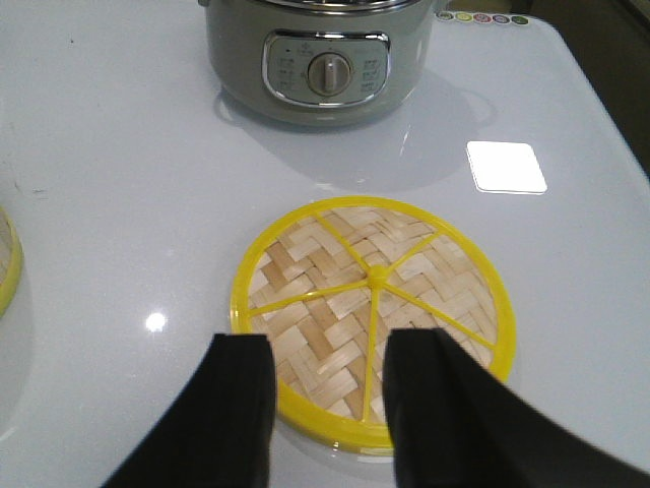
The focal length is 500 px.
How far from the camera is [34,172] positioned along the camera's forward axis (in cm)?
47.6

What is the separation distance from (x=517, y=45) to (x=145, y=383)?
63.2cm

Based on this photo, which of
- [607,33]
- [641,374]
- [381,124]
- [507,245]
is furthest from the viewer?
[607,33]

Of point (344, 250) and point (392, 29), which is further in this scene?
point (392, 29)

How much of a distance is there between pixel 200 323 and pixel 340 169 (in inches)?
8.44

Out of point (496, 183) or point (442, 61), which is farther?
point (442, 61)

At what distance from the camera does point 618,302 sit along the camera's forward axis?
42.6 centimetres

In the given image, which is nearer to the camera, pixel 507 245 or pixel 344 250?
pixel 344 250

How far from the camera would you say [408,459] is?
84 millimetres

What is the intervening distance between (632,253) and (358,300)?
277 millimetres

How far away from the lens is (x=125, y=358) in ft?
1.191

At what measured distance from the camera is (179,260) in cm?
42.2

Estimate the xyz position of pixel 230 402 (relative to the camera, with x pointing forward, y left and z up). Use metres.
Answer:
(0.087, 0.016, -0.029)

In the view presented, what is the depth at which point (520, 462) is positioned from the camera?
0.068m

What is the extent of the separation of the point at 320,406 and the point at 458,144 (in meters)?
0.339

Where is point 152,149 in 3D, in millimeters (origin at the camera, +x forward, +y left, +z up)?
(507, 171, 83)

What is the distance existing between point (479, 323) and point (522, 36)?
0.508 m

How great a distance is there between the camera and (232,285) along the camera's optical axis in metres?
0.410

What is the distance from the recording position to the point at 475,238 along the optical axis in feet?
1.514

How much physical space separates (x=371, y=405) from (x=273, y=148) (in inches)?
11.45

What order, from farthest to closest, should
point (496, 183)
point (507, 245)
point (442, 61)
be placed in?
point (442, 61), point (496, 183), point (507, 245)

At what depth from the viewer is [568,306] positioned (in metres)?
0.420

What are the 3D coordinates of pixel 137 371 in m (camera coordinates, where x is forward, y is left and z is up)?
(0.357, 0.131, -0.099)
